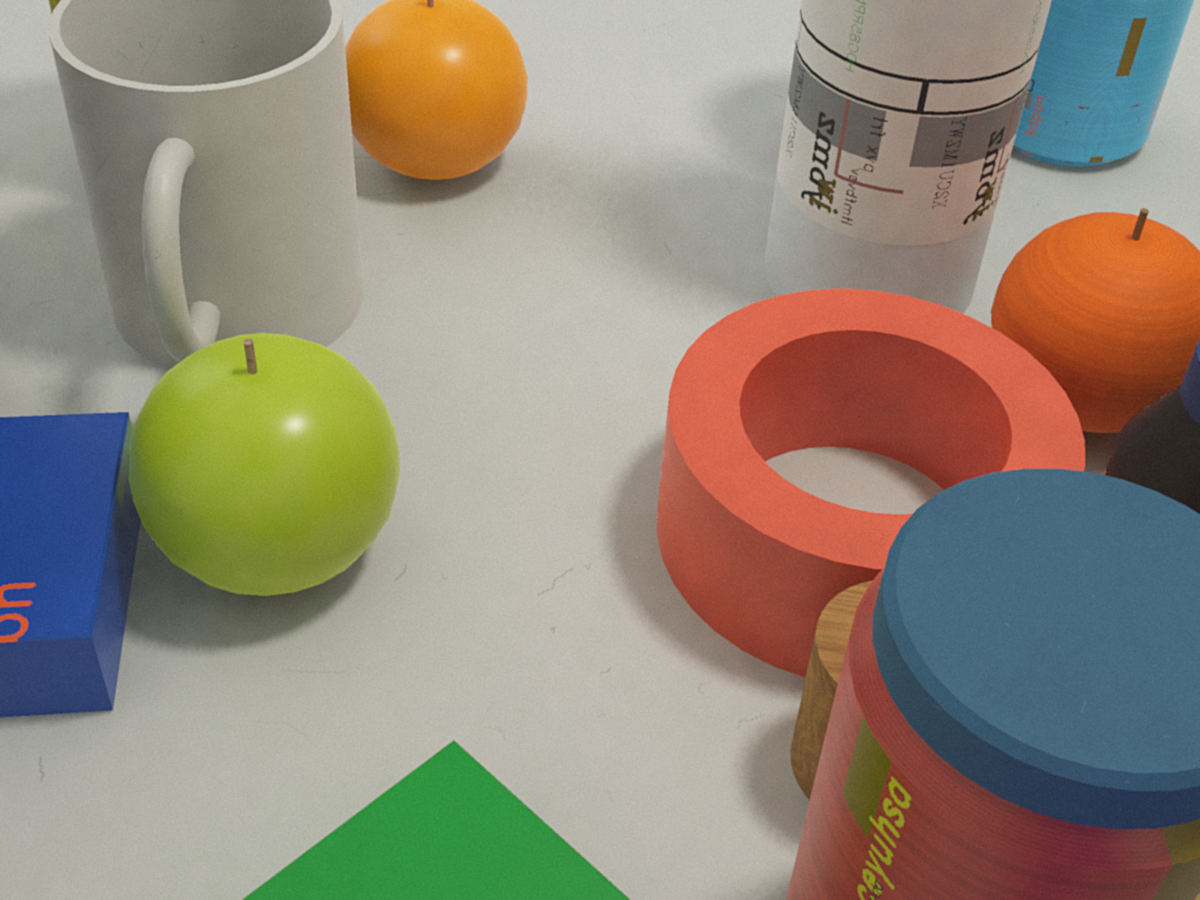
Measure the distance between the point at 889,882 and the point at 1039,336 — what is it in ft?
0.760

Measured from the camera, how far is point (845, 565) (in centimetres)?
39.0

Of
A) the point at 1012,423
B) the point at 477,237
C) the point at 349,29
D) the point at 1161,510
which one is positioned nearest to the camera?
the point at 1161,510

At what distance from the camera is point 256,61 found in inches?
20.29

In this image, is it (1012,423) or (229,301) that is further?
(229,301)

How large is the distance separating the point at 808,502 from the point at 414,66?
0.236 meters

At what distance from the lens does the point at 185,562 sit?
40.8 cm

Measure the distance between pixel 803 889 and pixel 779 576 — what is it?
9.8cm

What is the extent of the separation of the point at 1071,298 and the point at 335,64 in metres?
0.231

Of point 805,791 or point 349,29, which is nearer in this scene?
point 805,791

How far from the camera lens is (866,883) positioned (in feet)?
0.955

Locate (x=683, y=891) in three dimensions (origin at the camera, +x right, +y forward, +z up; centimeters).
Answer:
(2.0, 37.4, -10.7)

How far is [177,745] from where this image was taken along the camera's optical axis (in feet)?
1.307

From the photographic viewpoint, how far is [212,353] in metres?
0.411

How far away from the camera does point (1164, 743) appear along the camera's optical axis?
0.248 meters

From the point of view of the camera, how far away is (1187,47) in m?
0.691

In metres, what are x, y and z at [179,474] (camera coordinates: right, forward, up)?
(-0.107, 0.394, -0.006)
